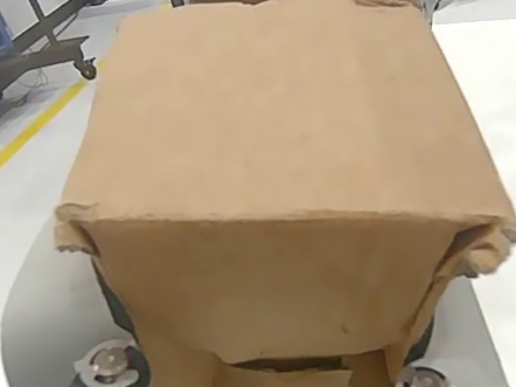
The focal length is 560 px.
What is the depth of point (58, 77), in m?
2.731
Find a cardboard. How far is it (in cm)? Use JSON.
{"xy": [281, 181], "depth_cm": 8.3}
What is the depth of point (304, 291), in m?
0.092
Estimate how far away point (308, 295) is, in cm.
9.3
